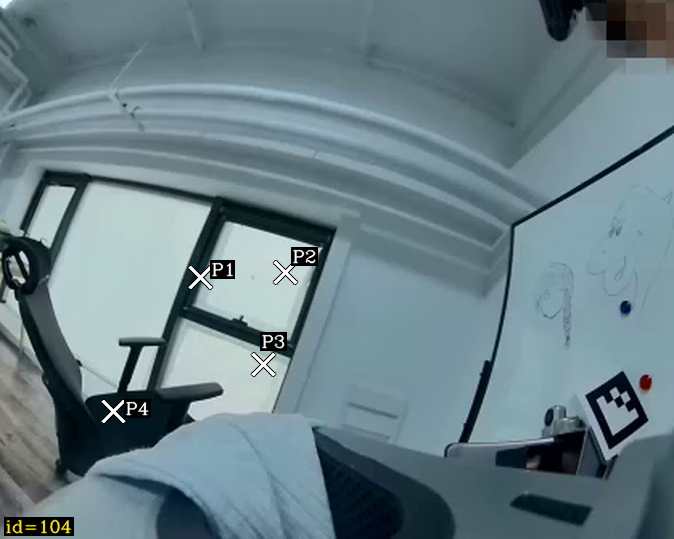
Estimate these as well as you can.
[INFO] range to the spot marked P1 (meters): 1.6
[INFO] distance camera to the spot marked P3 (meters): 1.5
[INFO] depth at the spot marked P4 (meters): 0.6
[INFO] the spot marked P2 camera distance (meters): 1.7
